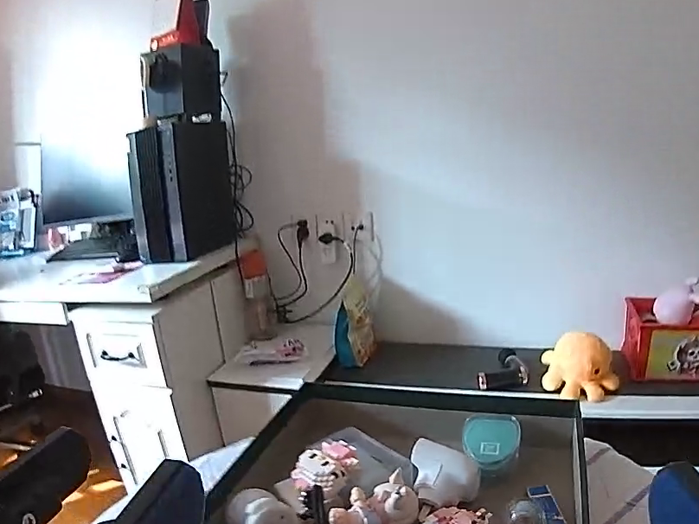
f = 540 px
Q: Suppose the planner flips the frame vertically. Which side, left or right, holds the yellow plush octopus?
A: right
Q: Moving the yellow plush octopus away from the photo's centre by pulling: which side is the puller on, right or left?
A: right
